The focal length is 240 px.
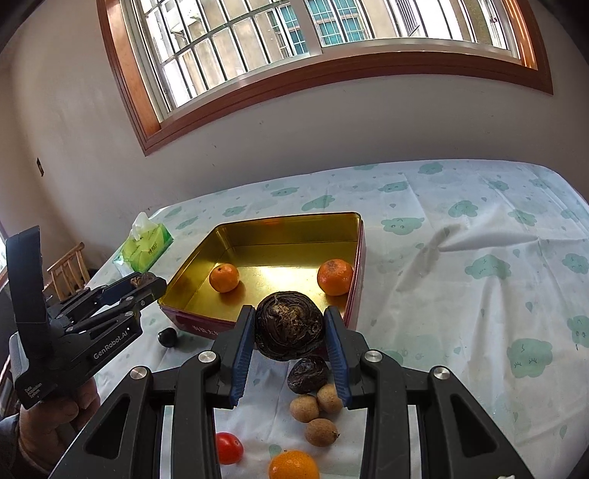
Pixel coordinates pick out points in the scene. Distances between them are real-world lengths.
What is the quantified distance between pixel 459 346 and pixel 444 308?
47 mm

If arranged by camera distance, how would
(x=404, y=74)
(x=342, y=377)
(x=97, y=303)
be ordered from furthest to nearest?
(x=404, y=74) > (x=97, y=303) > (x=342, y=377)

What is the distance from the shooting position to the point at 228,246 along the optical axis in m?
0.399

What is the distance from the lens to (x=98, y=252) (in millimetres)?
1594

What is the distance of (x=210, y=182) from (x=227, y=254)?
545 millimetres

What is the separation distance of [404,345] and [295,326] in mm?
137

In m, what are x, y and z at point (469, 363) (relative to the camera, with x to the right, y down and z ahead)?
(0.150, 0.102, 0.137)

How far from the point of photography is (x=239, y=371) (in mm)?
73

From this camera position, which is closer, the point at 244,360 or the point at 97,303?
the point at 244,360

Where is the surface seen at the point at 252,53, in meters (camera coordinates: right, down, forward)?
(-0.155, -0.719, 0.685)

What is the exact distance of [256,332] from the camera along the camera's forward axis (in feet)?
0.360

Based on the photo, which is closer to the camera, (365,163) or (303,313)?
(303,313)

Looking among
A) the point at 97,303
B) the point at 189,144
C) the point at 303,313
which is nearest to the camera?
the point at 303,313

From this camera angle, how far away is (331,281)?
0.241 m

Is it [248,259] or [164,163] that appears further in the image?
[164,163]

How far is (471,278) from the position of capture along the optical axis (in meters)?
0.211

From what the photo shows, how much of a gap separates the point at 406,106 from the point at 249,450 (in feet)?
2.397

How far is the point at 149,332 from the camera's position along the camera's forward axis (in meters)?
0.281

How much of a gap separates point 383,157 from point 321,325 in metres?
0.618

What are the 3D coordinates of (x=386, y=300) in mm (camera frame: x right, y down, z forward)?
(96, 62, 224)

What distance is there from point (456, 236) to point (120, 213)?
60.70 inches

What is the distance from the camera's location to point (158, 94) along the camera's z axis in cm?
76.4

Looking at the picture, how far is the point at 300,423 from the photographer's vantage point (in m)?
0.150
